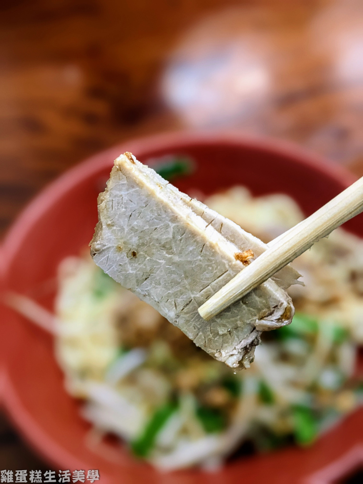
> Which is farther away in this picture, the sliced meat held by chopsticks located at (185,261) or the green onion located at (153,429)?
The green onion sits farther back.
> How far does the camera sit from the surface at (185,83)? In mm, please.
It's about 332 mm away.
> Where along the depth axis is the surface at (278,155), counting from the camera? In mm, please.
Estimated at 258 mm.
> If I drew a straight line from the green onion located at (153,429) to the surface at (99,169), how long would it be? In mm, please.
Roughly 127 mm in a straight line.
> Please tell me the depth of the surface at (99,169) as seen from the camera. In mm, please.
Close to 262 mm.
> Find the distance between the surface at (213,274) and the camera. In mm, please.
That's 132 mm.
